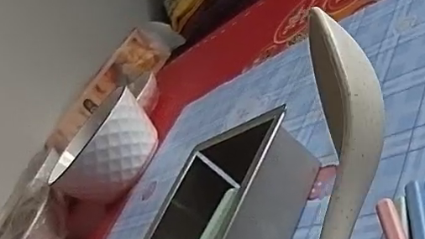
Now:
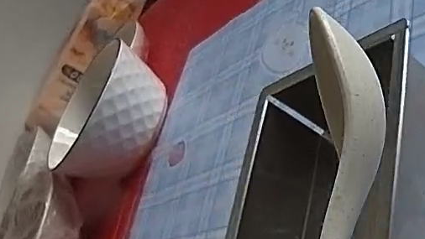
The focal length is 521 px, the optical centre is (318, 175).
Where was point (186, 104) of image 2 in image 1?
[168, 151]
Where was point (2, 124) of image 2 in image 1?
[24, 139]
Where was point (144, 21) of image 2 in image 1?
[161, 73]
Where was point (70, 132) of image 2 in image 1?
[70, 155]
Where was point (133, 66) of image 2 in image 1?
[131, 111]
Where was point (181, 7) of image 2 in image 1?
[191, 66]
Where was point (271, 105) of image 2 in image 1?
[197, 158]
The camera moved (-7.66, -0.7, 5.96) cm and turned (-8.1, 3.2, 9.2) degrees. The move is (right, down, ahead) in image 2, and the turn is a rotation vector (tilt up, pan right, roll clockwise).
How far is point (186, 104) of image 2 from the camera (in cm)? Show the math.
Same point in image 1: (168, 151)
Lens distortion: too large to triangulate
Estimated depth ≈ 45.2 cm
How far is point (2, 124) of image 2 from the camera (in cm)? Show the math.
Same point in image 1: (24, 139)
Lens distortion: too large to triangulate
Estimated depth ≈ 72.7 cm
